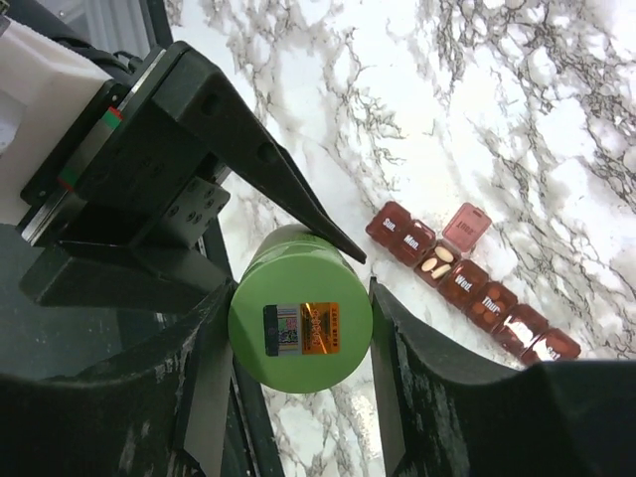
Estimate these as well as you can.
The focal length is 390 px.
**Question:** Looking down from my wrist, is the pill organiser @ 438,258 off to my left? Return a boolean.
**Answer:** false

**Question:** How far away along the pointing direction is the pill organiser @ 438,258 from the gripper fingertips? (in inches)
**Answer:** It's 5.2 inches.

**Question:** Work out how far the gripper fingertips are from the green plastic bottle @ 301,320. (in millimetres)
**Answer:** Around 22 millimetres, I'd say.

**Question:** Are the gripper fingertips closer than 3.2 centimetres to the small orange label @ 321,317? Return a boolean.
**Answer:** true

